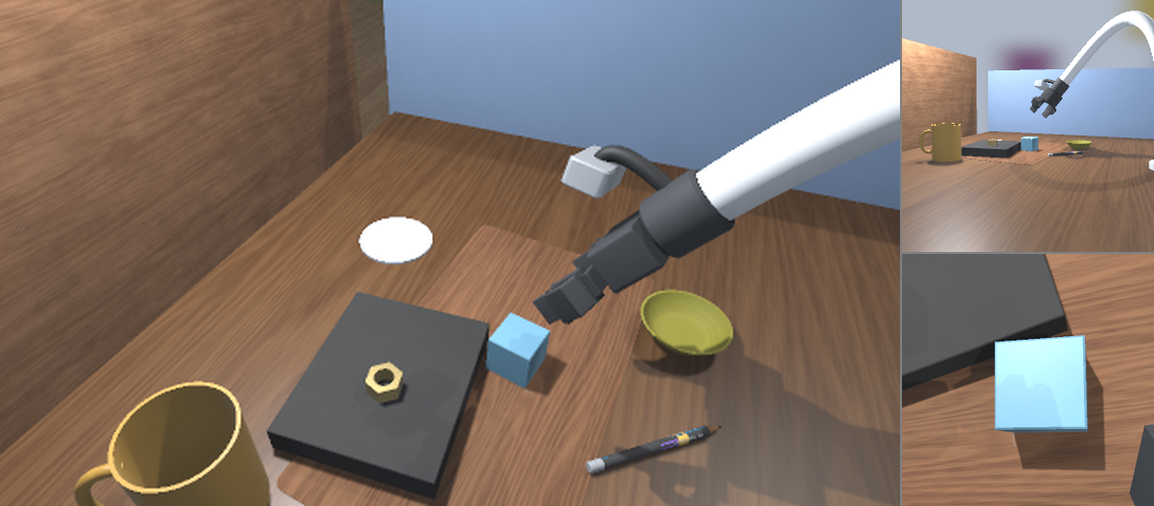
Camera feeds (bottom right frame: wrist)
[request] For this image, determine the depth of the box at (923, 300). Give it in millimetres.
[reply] 226
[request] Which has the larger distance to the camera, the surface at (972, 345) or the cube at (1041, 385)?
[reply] surface at (972, 345)
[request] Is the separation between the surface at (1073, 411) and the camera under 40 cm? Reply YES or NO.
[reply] YES
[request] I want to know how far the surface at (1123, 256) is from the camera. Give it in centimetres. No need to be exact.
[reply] 24
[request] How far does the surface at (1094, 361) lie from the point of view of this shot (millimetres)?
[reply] 229
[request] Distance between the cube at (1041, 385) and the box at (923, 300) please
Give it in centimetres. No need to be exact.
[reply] 10
